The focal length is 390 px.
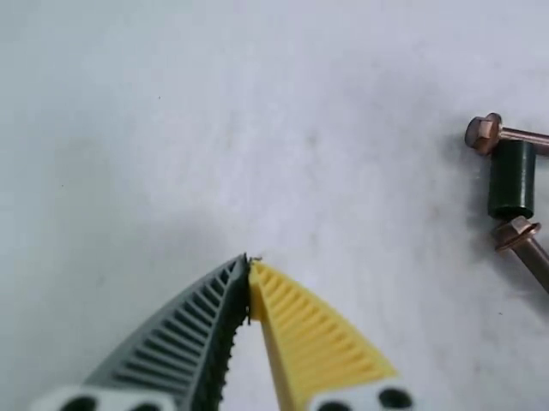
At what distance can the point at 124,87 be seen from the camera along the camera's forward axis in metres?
0.21

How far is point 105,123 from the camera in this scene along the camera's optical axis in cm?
20.6

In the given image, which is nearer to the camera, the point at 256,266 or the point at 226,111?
the point at 256,266

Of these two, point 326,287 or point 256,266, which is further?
point 326,287

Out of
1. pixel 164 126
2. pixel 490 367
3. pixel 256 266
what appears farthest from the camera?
pixel 164 126

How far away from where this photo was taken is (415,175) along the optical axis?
0.19 m

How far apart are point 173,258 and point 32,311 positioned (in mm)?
65

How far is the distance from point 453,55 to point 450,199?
0.277 feet

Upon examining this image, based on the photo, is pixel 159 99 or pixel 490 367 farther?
pixel 159 99

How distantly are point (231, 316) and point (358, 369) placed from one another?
3.8cm

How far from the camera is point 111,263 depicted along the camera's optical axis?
0.18 meters

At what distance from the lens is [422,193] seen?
0.18 m

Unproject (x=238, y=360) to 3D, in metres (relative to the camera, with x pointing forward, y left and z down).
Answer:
(0.161, 0.016, 0.064)

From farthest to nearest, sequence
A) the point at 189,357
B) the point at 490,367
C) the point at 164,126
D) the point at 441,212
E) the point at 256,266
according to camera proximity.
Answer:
the point at 164,126 > the point at 441,212 > the point at 490,367 > the point at 256,266 > the point at 189,357

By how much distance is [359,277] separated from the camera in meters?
0.17

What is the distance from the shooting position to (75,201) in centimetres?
18.9

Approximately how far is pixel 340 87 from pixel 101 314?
0.528 ft

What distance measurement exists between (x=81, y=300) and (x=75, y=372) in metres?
0.03

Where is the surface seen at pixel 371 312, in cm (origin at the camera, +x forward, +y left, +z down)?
(16.7, -4.1, 4.6)

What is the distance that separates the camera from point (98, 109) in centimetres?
21.0

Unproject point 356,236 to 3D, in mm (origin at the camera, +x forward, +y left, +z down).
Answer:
(178, -37, 14)

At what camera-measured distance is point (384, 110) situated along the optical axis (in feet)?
0.66

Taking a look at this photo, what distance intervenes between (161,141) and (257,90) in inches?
2.28
